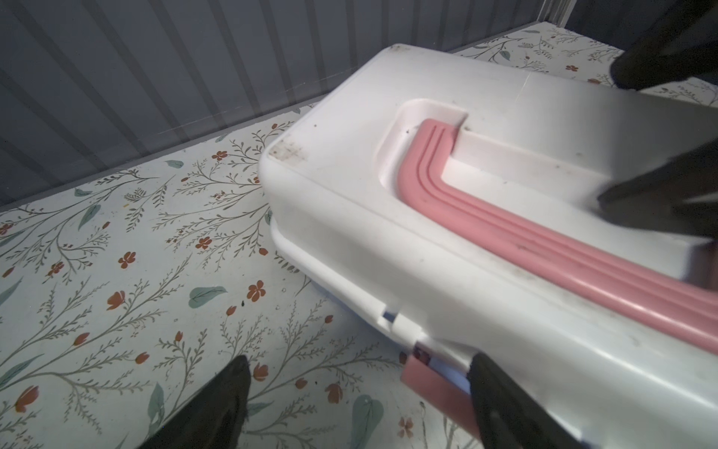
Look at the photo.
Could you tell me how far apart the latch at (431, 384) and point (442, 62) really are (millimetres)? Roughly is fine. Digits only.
162
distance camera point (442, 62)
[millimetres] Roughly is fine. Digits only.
151
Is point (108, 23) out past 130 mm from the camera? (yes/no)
yes
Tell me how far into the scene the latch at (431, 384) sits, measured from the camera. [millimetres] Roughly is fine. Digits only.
107
